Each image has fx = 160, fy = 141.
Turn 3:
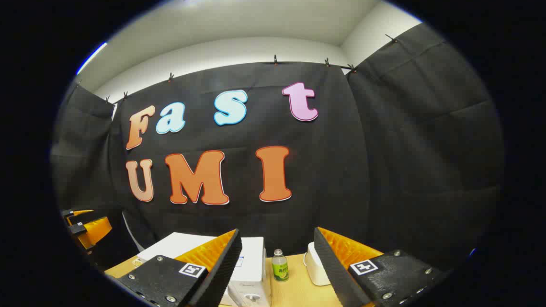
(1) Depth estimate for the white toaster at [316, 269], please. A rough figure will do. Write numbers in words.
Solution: Thirty-four centimetres
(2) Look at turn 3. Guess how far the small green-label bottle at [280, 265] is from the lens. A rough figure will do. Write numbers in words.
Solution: Forty centimetres
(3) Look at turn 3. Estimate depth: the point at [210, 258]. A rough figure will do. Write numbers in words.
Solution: Eight centimetres
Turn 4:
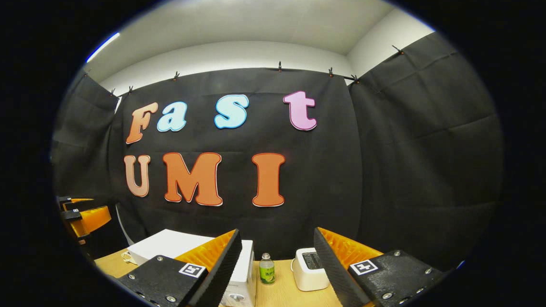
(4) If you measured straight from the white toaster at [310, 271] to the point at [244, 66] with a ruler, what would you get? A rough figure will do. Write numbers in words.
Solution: One hundred forty-one centimetres
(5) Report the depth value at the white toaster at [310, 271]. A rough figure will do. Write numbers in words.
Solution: Thirty-three centimetres
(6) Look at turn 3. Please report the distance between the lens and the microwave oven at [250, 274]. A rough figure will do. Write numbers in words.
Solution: Twenty-six centimetres
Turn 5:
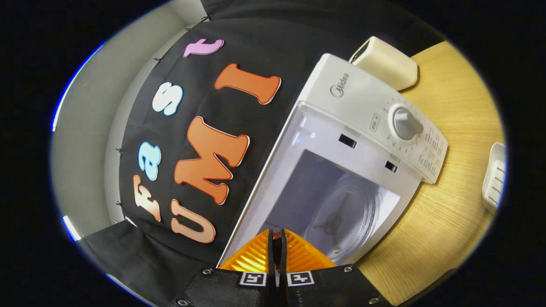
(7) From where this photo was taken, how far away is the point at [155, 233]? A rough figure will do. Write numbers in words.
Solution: Sixty-one centimetres
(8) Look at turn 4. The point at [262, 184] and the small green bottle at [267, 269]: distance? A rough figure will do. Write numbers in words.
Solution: Forty-three centimetres
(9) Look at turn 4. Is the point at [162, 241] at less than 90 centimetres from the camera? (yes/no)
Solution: Yes
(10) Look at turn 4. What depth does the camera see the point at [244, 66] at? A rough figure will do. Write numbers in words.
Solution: One hundred centimetres
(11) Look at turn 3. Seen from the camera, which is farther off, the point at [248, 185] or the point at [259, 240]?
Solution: The point at [248, 185]
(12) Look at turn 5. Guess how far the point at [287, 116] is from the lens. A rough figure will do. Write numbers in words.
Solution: Fifty-six centimetres
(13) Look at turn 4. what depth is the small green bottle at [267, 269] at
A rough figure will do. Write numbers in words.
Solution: Thirty-nine centimetres
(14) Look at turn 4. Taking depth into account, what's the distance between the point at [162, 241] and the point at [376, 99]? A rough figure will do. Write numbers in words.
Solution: One hundred thirty-one centimetres
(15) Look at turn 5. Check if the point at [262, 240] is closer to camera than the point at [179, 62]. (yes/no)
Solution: Yes
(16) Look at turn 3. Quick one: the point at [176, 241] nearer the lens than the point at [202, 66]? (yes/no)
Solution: Yes
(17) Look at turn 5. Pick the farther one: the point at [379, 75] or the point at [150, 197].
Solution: The point at [150, 197]
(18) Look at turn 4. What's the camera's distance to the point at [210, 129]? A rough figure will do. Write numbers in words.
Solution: Seventy-five centimetres
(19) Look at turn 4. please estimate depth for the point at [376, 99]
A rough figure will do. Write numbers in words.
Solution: Seventy-one centimetres
